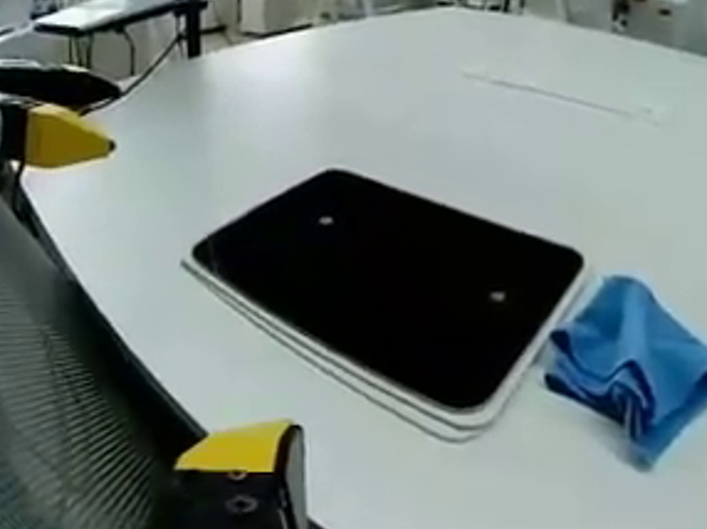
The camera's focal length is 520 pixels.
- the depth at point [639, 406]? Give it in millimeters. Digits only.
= 190
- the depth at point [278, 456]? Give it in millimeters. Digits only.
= 107
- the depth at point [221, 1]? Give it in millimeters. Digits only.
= 4672
